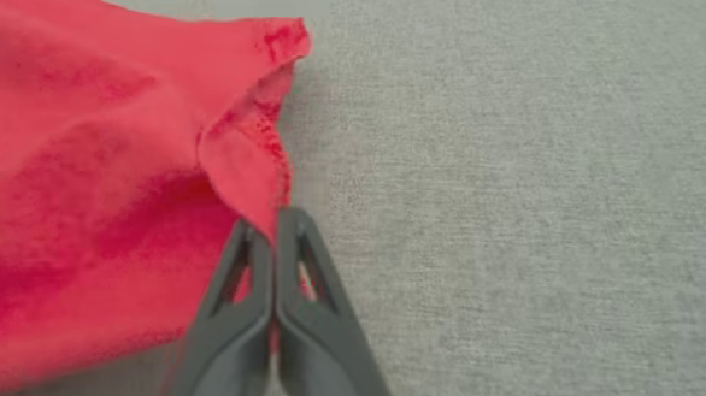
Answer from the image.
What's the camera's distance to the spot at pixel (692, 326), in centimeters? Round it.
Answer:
about 18cm
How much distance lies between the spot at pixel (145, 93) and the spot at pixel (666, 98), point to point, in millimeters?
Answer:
about 206mm
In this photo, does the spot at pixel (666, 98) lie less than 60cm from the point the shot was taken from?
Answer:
yes
